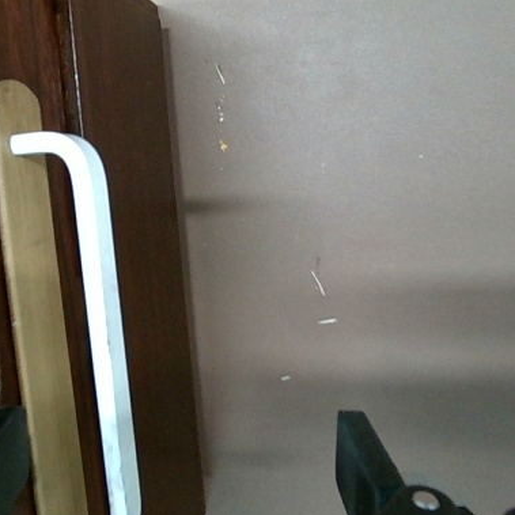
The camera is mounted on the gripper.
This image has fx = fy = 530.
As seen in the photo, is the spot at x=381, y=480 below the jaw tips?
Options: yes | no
yes
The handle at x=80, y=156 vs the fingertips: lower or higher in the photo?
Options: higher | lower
higher
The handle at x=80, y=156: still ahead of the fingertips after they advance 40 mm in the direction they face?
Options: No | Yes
No
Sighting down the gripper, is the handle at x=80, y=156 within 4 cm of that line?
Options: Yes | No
No
